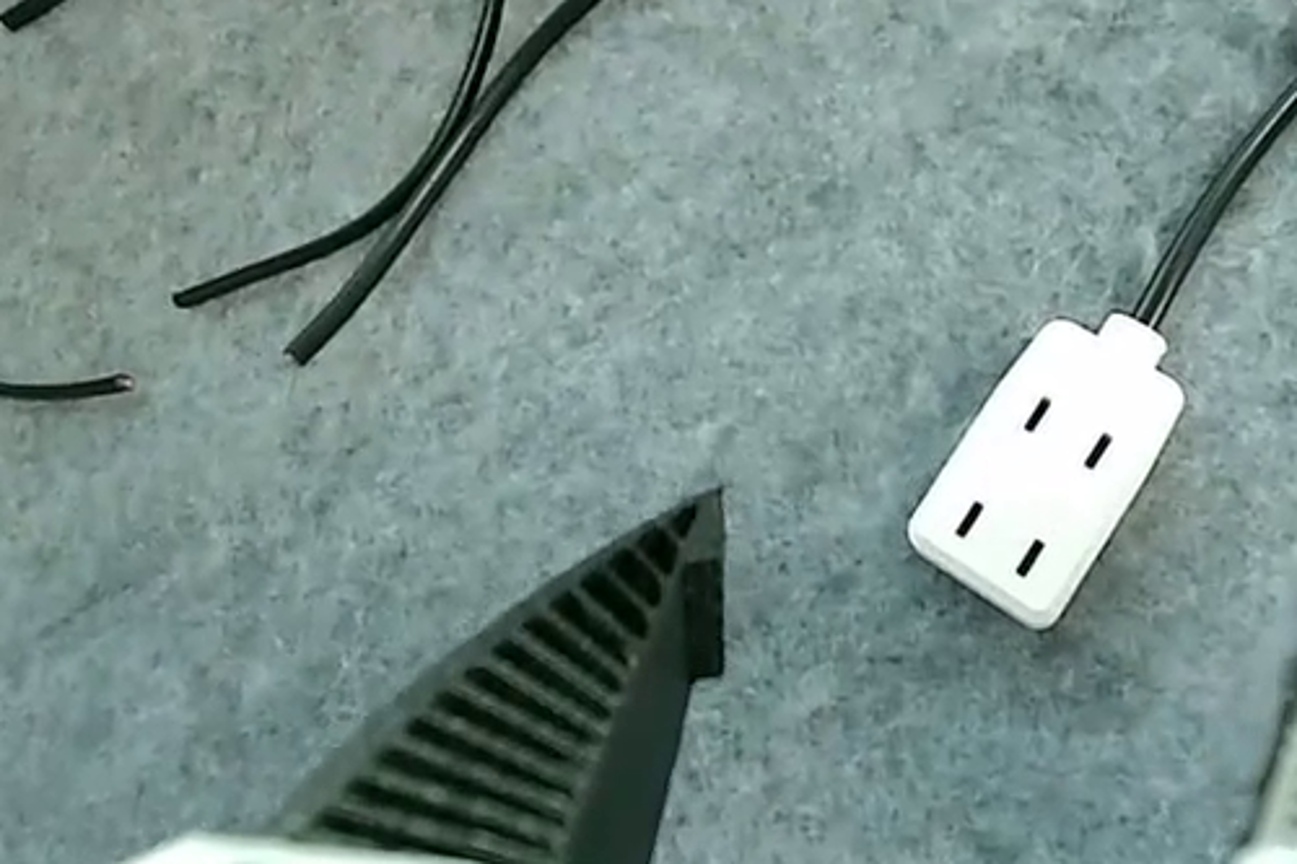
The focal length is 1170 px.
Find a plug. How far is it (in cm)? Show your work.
Pixel: (1051, 463)
Edge pixels: (972, 588), (1140, 326)
Size in pixels = sqrt((1140 - 972)^2 + (588 - 326)^2) = 311 px
True size ≈ 5.5 cm
Depth = focal length * true size / size in pixels = 1170 * 5.5 / 311 = 20.7 cm
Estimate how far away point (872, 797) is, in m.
0.215
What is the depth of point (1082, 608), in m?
0.213
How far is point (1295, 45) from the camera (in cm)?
22.4
